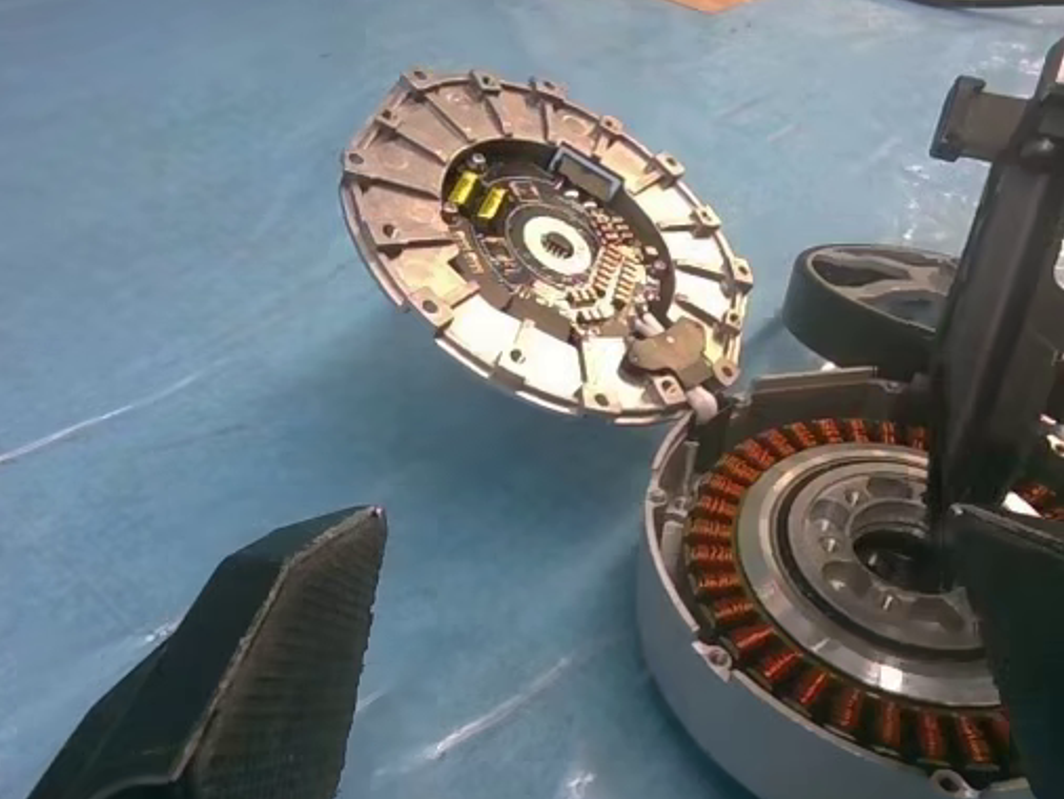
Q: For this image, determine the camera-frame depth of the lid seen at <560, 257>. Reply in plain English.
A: The distance from the camera to the lid seen at <560, 257> is 17.5cm.
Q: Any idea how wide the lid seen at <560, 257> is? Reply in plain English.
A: The real width of the lid seen at <560, 257> is roughly 8.9cm.
